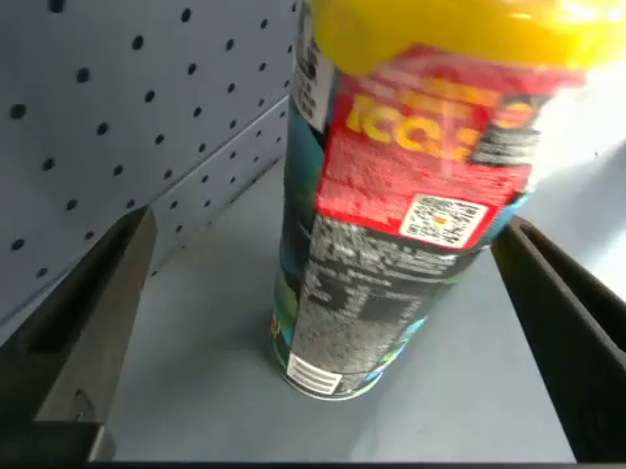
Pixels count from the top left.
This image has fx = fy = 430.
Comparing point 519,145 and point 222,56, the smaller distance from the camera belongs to point 519,145.
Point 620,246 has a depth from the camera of 31.2 cm.
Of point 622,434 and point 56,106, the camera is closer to point 622,434.
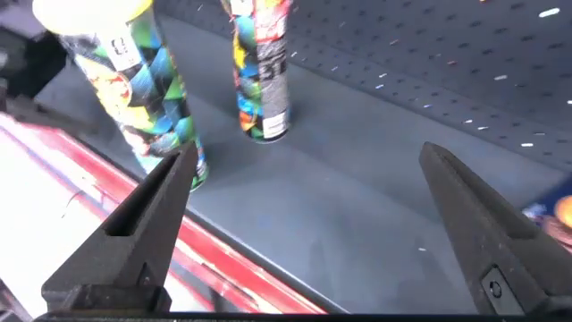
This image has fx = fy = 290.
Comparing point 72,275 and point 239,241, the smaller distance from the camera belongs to point 72,275.
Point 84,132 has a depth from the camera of 36.9 cm.
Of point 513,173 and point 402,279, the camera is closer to point 402,279.
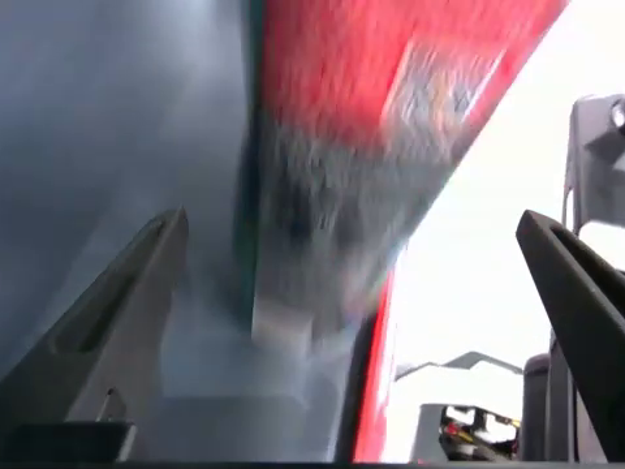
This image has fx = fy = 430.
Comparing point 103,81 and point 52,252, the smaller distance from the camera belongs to point 52,252.
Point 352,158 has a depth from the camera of 9.7 cm.
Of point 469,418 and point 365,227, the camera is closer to point 365,227.
